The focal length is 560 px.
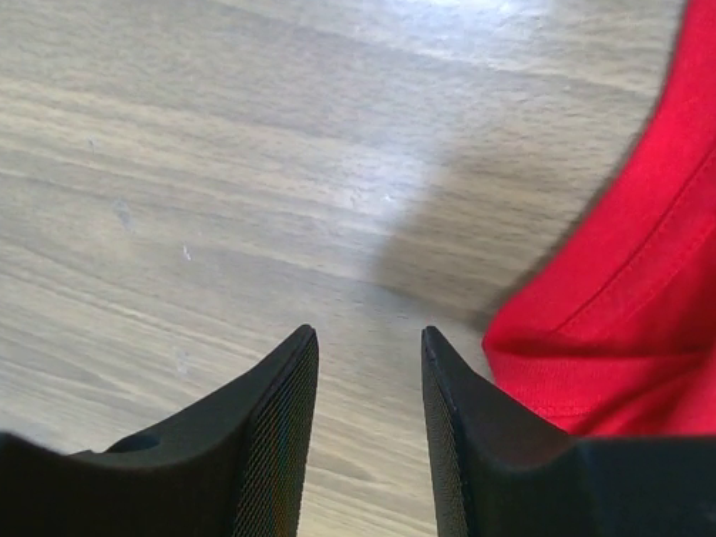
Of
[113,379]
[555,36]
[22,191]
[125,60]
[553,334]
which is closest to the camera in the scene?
[555,36]

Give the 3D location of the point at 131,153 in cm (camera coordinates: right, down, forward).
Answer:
(-7.3, -3.7, 18.5)

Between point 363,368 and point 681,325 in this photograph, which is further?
point 363,368

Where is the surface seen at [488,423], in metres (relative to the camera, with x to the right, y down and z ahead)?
(0.020, 0.023, 0.082)

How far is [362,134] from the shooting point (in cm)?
15.2

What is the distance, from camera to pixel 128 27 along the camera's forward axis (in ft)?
0.55

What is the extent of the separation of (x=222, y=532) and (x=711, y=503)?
0.06m

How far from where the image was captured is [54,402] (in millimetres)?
262

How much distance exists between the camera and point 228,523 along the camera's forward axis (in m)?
0.07

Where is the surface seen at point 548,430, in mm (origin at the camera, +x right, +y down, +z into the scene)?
(27, 23, 78)

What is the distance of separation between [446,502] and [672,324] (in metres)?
0.08

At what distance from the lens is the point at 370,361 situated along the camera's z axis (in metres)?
0.18

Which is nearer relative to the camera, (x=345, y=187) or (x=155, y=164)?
(x=345, y=187)

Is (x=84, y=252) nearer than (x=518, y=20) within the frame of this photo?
No

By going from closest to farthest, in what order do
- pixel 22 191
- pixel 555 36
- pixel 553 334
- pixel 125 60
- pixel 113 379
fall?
pixel 555 36 → pixel 553 334 → pixel 125 60 → pixel 22 191 → pixel 113 379

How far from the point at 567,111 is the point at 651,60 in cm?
2.0

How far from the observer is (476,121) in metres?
0.14

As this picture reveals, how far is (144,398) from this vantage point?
236 millimetres

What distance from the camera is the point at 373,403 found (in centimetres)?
19.0

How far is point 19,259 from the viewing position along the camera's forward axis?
0.751 ft

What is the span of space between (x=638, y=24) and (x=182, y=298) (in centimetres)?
16.4

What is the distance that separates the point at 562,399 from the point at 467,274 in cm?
4.4

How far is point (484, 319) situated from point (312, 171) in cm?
6.6
